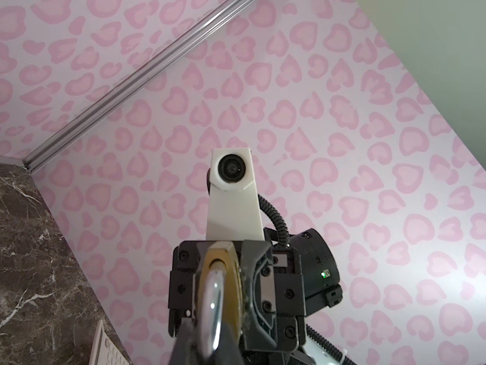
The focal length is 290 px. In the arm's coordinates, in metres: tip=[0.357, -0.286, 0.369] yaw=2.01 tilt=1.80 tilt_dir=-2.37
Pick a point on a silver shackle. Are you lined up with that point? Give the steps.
Silver shackle: at (214, 304)
Where the gripper would land if it went straight down: below the picture
Error right in the picture ≈ -0.004 m
Error up in the picture ≈ 0.006 m
Picture right, in the arm's axes = (cos(yaw), sin(yaw)) = (cos(2.01), sin(2.01)) = (-0.425, 0.905)
Picture up, in the arm's axes = (-sin(yaw), cos(yaw)) = (-0.905, -0.425)
Move = error right * picture right + error up * picture up = -0.004 * (-0.425, 0.905) + 0.006 * (-0.905, -0.425) = (-0.004, -0.006) m
Target = tip + move = (0.357, -0.286) + (-0.004, -0.006) = (0.353, -0.292) m
Distance to move = sqrt((-0.004)^2 + (-0.006)^2) = 0.007 m
Lined up (within 0.02 m)? 0.007 < 0.02, so yes
